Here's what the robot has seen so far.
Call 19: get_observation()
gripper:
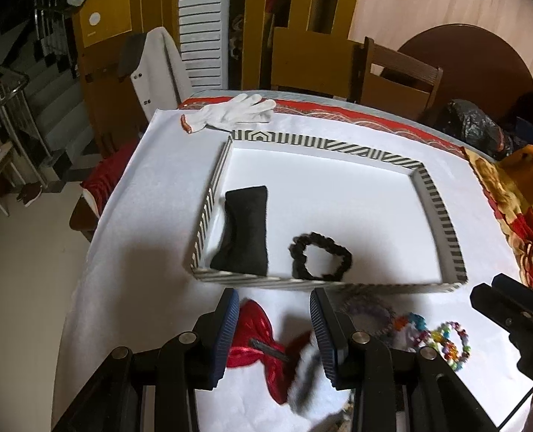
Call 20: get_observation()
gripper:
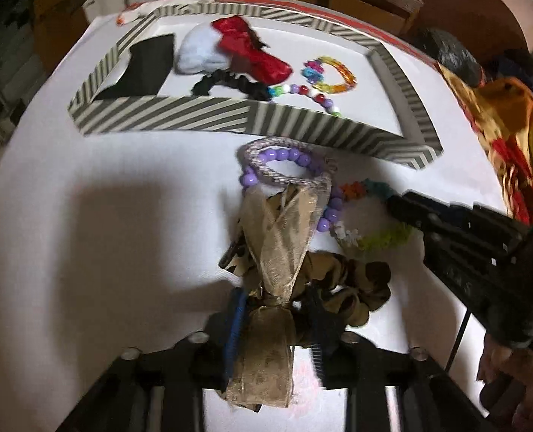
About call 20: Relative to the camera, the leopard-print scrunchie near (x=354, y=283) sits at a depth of 12.1 cm.
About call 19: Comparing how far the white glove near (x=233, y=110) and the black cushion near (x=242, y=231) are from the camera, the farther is the white glove.
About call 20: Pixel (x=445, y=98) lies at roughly 31.7 cm from the camera.
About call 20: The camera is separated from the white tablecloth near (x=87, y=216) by 12.6 cm.
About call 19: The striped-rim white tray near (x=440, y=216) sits 27.8 cm from the camera.
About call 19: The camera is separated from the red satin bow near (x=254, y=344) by 18.0 cm.
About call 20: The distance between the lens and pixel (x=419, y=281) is 15.5 cm.
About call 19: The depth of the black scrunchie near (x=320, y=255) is 25.3 cm.
